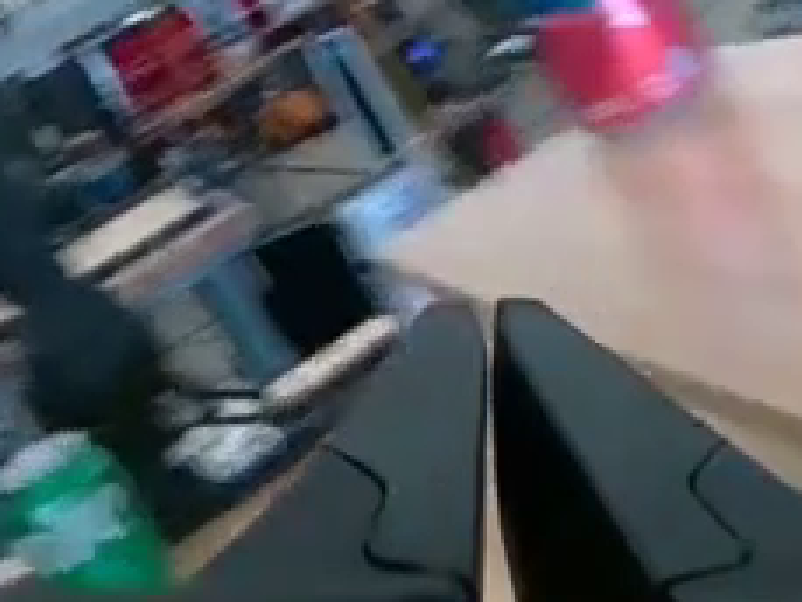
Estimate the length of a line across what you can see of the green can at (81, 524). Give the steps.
True span ≈ 6.5 cm
Endpoints: (22, 559), (134, 494)
Apparent span = √((134 − 22)² + (559 − 494)²) = 129 px
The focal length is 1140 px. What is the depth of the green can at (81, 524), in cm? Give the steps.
Depth = focal length × true span ÷ apparent span = 1140 × 6.5 ÷ 129 = 57.4 cm
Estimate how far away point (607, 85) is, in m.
0.492
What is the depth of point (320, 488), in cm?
6.9
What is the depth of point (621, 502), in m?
0.067
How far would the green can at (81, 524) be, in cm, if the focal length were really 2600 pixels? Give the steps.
Depth = focal length × true span ÷ apparent span = 2600 × 6.5 ÷ 129 = 131.0 cm
